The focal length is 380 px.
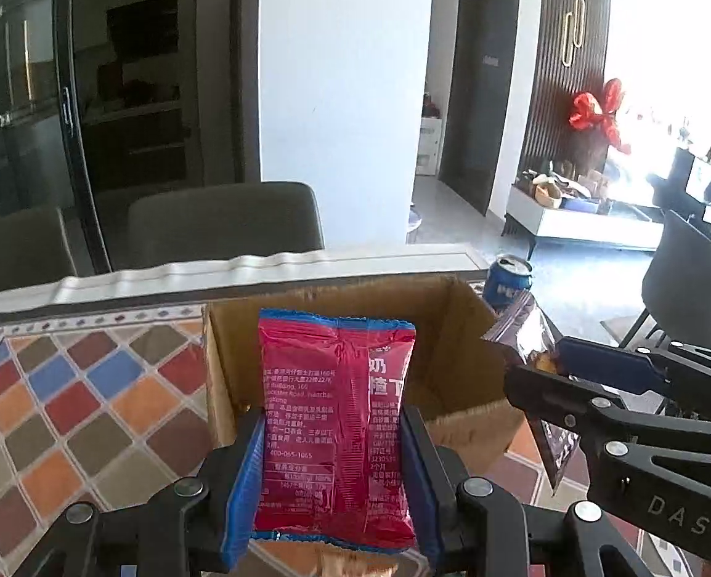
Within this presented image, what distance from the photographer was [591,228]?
2.262 metres

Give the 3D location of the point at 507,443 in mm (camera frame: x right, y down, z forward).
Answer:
(129, 126, 279)

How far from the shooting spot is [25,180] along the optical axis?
1.175 metres

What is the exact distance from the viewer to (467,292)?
1.110 feet

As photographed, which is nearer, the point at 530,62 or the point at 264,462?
the point at 264,462

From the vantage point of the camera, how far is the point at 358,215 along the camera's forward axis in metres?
1.505

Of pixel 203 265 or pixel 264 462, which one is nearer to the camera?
pixel 264 462

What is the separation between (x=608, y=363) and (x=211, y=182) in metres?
1.608

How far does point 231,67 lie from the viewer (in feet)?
3.761

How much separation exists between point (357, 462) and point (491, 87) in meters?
3.311

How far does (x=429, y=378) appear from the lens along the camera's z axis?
41.8 cm

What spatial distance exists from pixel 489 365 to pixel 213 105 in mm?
1421

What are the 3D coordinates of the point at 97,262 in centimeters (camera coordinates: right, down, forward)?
(-112.6, -14.0, 138.2)

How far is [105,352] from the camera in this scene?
432 mm

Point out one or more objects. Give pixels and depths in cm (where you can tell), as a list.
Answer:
- red snack packet (335, 425): 10.8 cm
- open cardboard box (226, 394)
- colourful diamond-pattern cloth (58, 455): 29.1 cm

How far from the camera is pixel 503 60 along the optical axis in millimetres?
2435

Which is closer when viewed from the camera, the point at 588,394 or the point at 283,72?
the point at 588,394

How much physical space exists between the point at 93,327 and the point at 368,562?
1.633 feet
